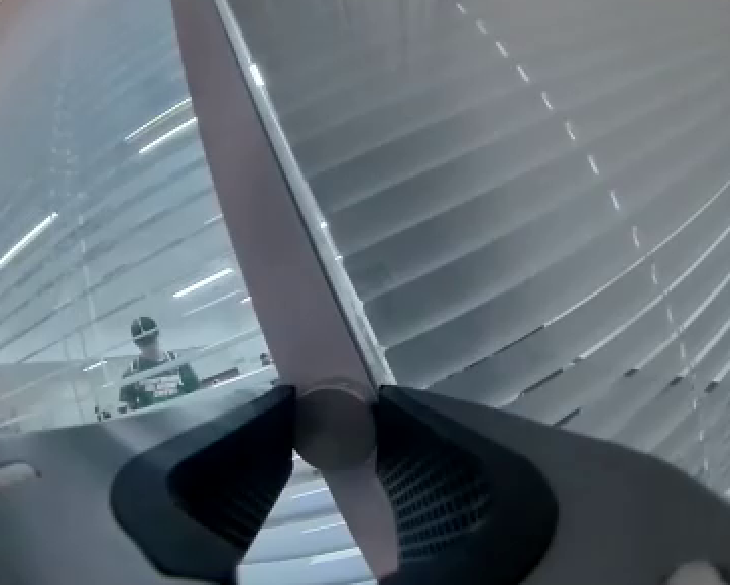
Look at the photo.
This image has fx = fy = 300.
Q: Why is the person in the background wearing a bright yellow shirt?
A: The shirt is dark, not yellow.
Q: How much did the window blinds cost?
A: I can't tell the price of the blinds from this photo.
Q: What's the camera depth reading for the surface at x=228, y=97?
A: 106 millimetres
Q: Need depth of the surface at x=305, y=362 from the camera.
A: 110 millimetres
Q: Need depth of the spot at x=333, y=420 from the camera.
A: 108 millimetres
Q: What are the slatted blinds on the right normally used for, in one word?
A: Shading
